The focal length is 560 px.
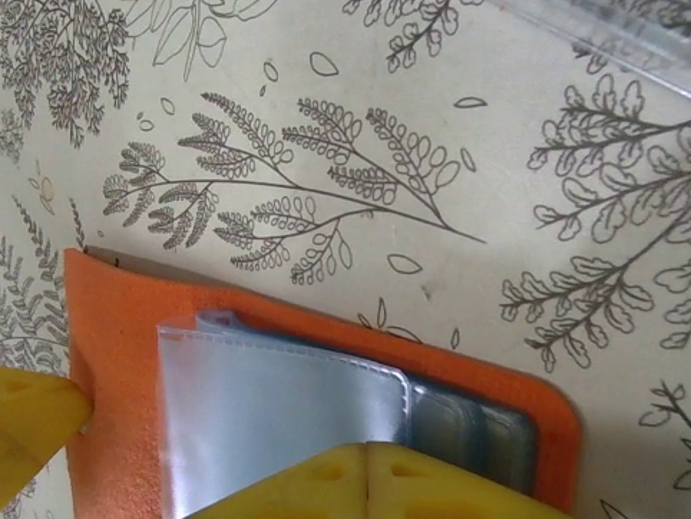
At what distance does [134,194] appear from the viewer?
0.467 ft

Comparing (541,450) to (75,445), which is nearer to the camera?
(541,450)

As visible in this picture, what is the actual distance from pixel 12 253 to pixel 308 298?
0.15 meters

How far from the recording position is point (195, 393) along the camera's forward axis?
0.13 meters

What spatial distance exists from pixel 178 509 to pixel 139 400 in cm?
2.9

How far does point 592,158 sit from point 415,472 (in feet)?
0.16

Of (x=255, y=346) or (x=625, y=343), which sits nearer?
(x=625, y=343)

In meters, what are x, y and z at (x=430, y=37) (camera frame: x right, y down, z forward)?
(0.013, -0.033, 0.082)

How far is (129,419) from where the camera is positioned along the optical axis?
5.89 inches

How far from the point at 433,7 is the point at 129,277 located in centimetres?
9.7

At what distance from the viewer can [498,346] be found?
0.272 ft

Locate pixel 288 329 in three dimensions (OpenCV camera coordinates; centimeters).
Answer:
(-1.1, 1.4, 11.0)

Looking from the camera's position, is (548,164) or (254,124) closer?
(548,164)

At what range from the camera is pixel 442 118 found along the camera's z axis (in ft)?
0.27

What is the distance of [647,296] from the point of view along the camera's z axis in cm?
6.9

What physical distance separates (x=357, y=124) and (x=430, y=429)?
5.1 cm

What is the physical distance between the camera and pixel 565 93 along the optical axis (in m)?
0.07

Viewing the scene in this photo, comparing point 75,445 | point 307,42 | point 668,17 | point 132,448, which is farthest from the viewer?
point 75,445

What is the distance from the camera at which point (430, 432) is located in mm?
88

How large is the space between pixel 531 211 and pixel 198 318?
77 millimetres

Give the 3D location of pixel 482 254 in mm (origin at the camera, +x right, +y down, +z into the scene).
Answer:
(20, -1, 82)

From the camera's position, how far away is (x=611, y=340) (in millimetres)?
72

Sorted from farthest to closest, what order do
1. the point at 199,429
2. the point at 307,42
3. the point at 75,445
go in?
the point at 75,445 → the point at 199,429 → the point at 307,42
